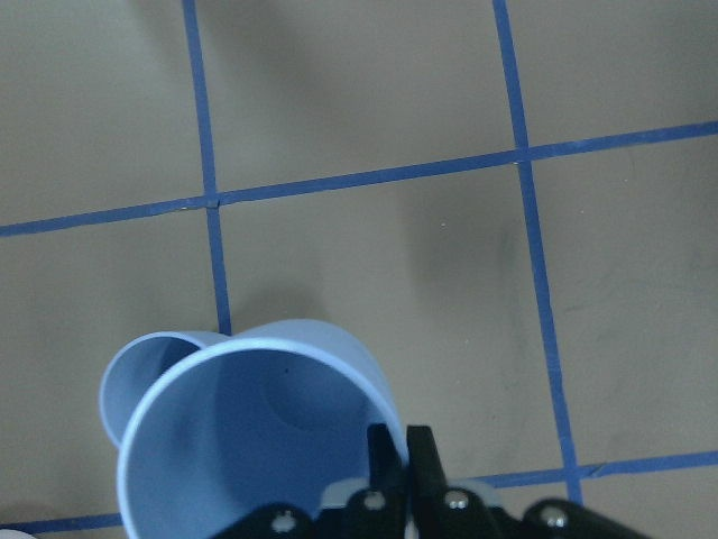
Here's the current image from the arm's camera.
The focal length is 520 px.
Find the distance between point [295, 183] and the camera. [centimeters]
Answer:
40.3 centimeters
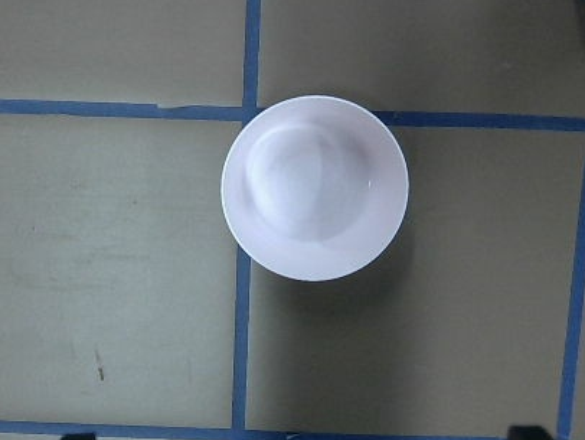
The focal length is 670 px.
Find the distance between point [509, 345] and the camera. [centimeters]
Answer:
49.7 centimeters
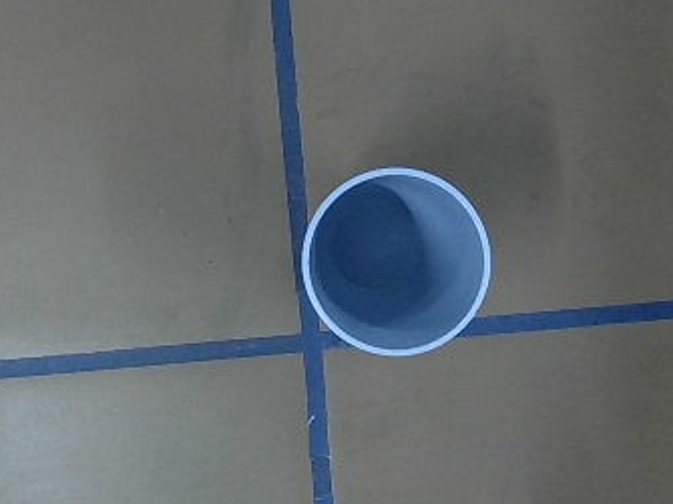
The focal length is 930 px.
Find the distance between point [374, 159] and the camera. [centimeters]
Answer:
48.8 centimeters
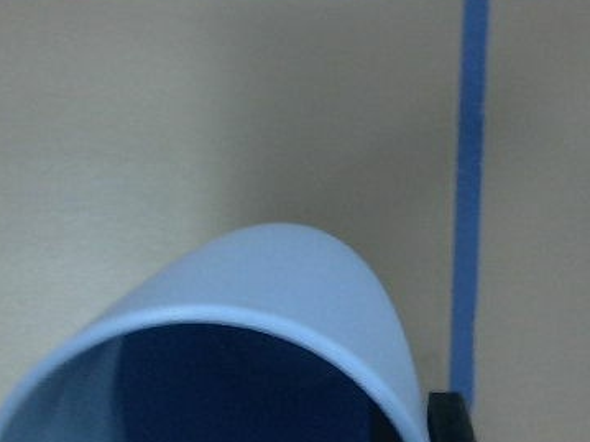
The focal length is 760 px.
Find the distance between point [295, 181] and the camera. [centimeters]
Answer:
27.4 centimeters
